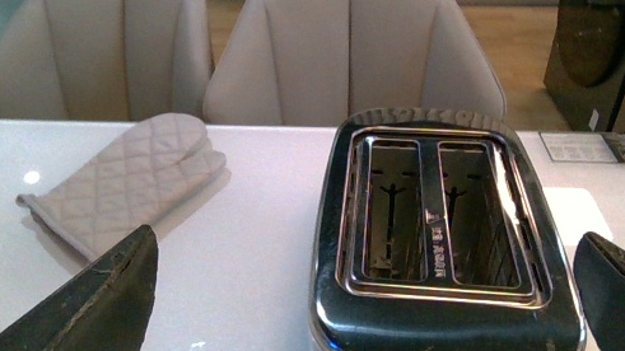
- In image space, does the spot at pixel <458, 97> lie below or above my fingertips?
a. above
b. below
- a.
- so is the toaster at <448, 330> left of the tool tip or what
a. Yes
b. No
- b.
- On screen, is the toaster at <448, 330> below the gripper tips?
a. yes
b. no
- a.
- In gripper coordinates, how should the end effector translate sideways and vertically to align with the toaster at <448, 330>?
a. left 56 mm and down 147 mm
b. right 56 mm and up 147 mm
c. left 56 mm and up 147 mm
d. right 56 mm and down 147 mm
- d.
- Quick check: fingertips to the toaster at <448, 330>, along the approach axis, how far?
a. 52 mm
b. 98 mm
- b.
